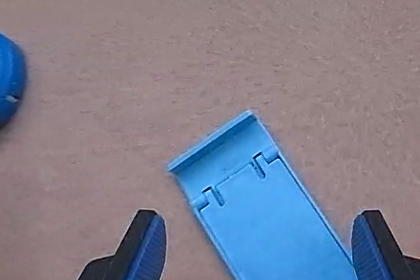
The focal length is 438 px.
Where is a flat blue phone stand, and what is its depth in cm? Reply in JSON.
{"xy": [267, 228], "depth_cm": 14.0}
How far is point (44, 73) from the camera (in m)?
0.179
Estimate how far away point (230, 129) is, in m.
0.149
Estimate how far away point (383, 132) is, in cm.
14.4
